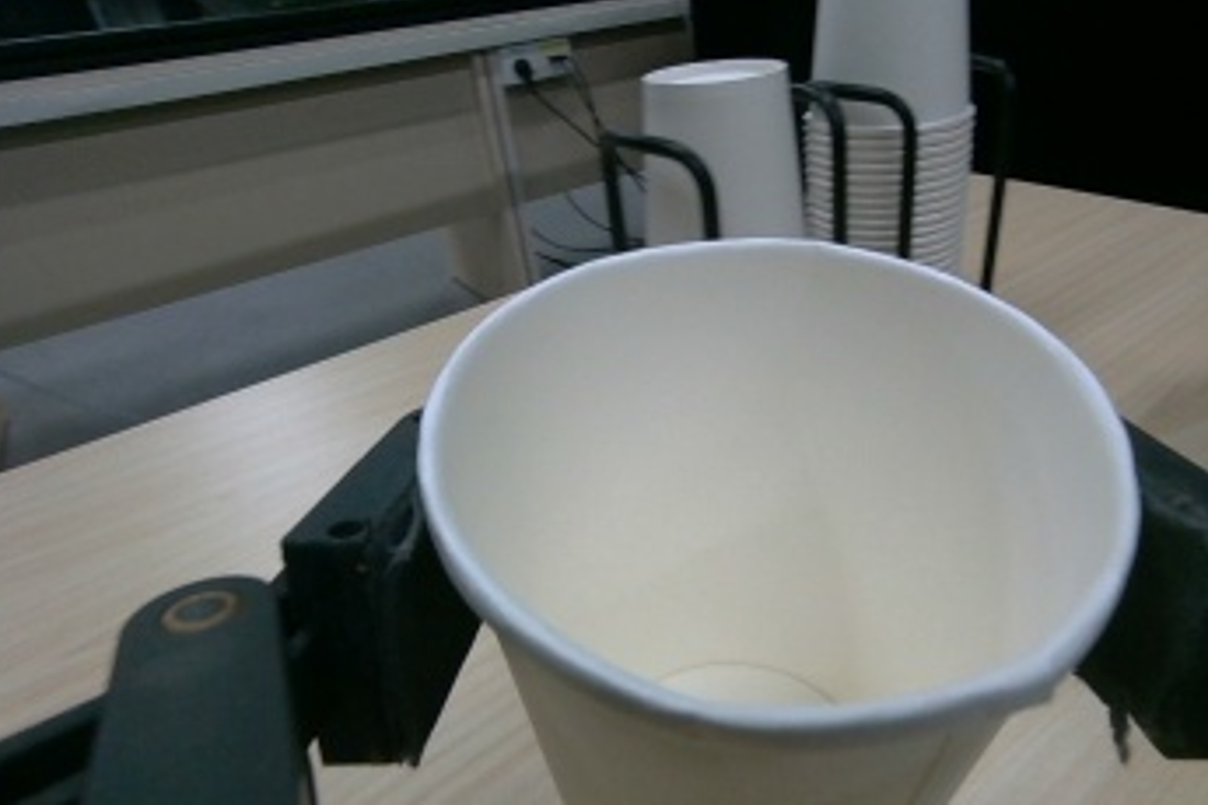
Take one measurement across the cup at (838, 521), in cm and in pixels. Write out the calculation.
Physical span ≈ 6.0 cm
Edge pixels: (428, 521), (1139, 521)
Span in the image = 1139 - 428 = 711 px
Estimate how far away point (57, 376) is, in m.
1.945
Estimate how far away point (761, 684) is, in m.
0.132
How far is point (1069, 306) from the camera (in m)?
0.403
